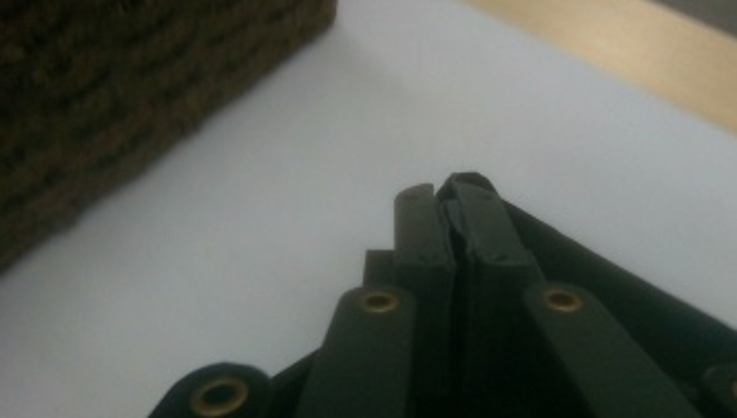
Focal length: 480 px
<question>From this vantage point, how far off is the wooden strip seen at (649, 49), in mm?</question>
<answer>Looks like 239 mm.</answer>
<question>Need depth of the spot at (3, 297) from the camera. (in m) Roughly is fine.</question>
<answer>0.15 m or so.</answer>
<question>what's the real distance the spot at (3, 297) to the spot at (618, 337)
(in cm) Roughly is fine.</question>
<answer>roughly 17 cm</answer>
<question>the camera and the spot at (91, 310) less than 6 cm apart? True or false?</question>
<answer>false</answer>
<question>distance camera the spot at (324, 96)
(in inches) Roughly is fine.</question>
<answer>Its depth is about 8 in.</answer>
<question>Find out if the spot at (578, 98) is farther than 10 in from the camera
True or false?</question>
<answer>false</answer>
